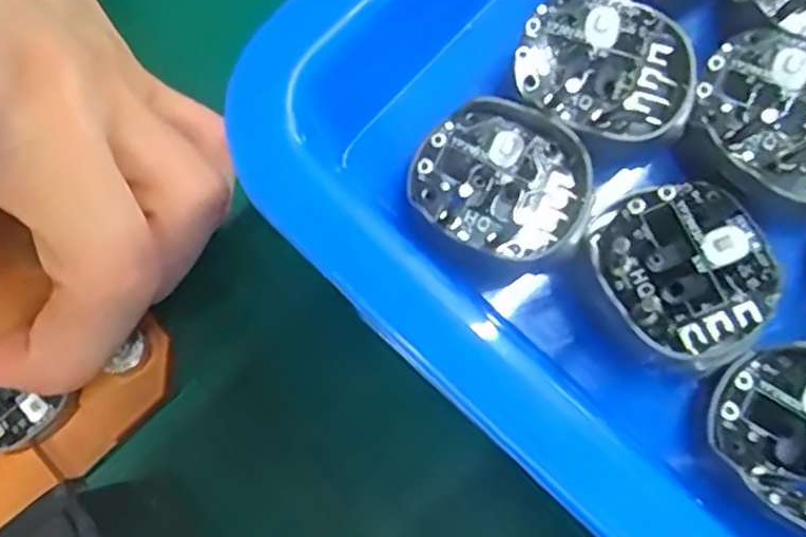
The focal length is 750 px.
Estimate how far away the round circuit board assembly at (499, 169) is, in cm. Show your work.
Edges: (406, 183), (592, 183)
True size ≈ 2.9 cm
Size in pixels = 592 − 406 = 186 px
Depth = focal length × true size / size in pixels = 750 × 2.9 / 186 = 11.7 cm
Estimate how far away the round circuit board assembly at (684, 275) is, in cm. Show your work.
Edges: (634, 193), (745, 351)
True size ≈ 2.9 cm
Size in pixels = √((745 − 634)² + (351 − 193)²) = 193 px
Depth = focal length × true size / size in pixels = 750 × 2.9 / 193 = 11.3 cm
